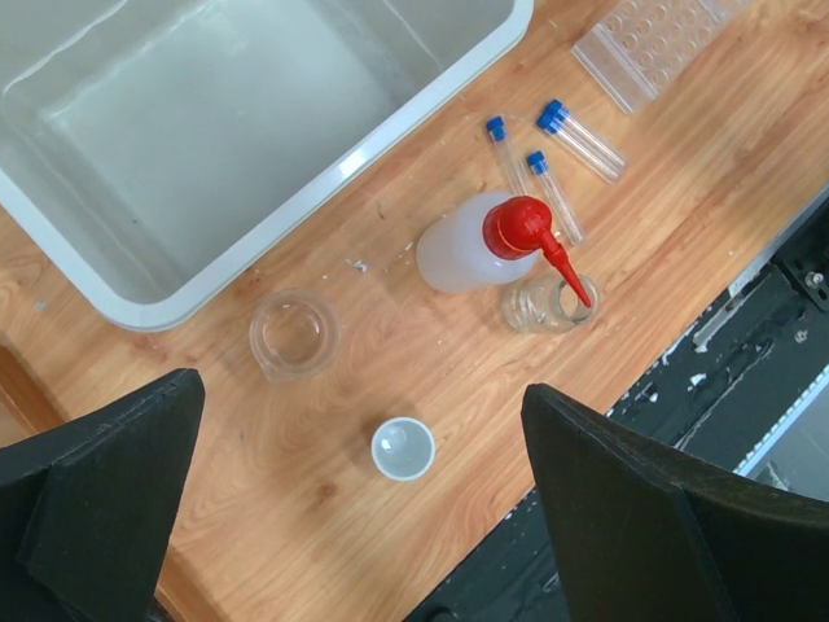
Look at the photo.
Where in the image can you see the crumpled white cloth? I don't see any crumpled white cloth in this image.
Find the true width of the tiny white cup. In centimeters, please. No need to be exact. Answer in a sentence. Width-wise, the tiny white cup comes in at 5 cm.
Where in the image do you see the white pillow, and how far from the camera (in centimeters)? I don't see any white pillow in this image.
